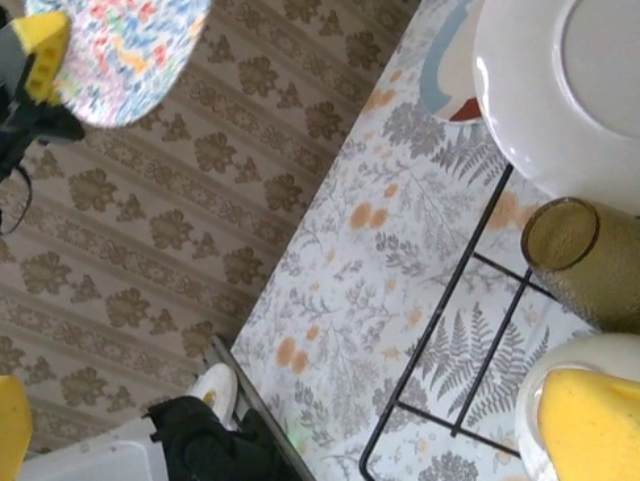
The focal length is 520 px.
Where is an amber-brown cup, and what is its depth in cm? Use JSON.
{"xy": [618, 273], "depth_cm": 28.1}
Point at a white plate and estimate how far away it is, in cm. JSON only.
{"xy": [585, 42], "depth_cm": 31.6}
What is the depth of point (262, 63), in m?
0.830
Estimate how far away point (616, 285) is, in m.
0.284
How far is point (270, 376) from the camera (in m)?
0.676
